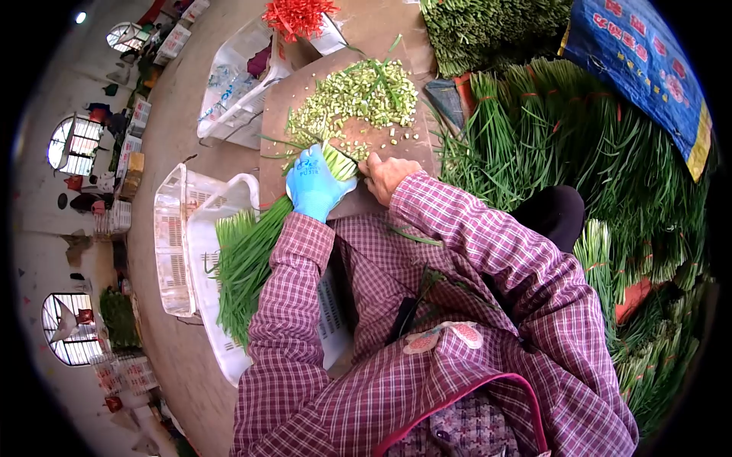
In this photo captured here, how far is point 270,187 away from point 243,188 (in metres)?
0.229

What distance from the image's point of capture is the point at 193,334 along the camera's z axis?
1365 mm

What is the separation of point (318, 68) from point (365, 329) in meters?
0.635

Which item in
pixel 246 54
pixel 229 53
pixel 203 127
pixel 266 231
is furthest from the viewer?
pixel 246 54

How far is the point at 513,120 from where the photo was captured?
0.602 metres

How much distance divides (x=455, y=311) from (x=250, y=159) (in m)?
1.117

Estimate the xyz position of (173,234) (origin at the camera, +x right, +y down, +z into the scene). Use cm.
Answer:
(-114.1, 6.4, 101.6)

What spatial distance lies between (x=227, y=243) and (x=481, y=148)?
38.11 inches

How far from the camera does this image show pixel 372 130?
427mm

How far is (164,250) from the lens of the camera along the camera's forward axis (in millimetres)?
880

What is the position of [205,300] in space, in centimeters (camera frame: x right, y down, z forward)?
(-61.7, 29.5, 69.5)

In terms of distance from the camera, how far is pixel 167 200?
0.984 m

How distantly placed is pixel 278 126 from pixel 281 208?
0.270 meters

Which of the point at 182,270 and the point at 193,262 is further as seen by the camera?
the point at 182,270

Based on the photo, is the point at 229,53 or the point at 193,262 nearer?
the point at 193,262

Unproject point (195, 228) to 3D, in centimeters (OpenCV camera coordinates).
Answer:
(-74.5, 2.1, 80.6)

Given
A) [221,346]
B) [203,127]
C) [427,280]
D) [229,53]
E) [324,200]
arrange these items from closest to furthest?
[324,200] < [427,280] < [221,346] < [203,127] < [229,53]

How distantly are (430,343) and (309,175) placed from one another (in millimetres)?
292

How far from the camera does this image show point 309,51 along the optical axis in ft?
2.882

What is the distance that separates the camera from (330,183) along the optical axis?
35.8cm

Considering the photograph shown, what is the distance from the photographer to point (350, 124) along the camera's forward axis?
44.8 centimetres

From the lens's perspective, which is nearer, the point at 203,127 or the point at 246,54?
the point at 203,127

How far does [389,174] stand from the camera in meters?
0.323
